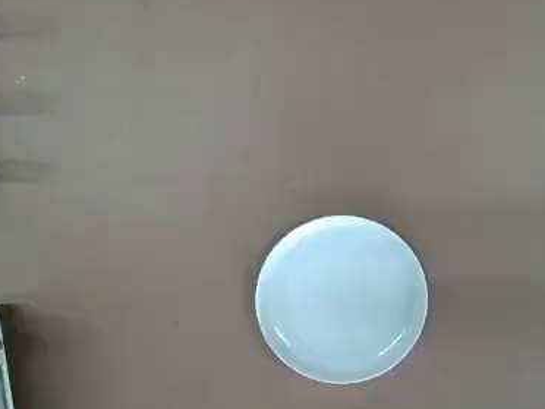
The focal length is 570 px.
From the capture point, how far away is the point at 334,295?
0.612 meters

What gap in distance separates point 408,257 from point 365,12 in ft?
0.847

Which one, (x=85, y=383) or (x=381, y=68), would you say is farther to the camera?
(x=85, y=383)

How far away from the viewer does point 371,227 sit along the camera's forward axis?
0.598 meters

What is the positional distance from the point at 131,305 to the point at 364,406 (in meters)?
0.286

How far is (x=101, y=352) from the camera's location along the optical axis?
642mm

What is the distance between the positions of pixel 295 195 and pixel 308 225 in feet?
0.118

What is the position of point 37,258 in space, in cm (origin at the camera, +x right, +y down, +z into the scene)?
(-26.1, 6.1, 64.0)

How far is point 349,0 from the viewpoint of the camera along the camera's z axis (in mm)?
599

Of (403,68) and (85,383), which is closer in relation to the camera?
(403,68)

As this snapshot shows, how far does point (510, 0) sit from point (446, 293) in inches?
12.32

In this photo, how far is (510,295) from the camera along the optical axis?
606 mm

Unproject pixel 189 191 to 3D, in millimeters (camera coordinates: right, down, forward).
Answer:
(-89, -13, 623)

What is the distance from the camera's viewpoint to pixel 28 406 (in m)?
0.652

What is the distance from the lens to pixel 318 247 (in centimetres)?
61.0

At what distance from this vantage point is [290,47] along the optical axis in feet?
1.988

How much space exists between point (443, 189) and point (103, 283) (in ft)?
1.268

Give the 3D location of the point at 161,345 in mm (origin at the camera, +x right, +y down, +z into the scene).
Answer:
(-124, 159, 637)

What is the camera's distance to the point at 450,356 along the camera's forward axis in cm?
61.5

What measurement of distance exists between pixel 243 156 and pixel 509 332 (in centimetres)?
35.0
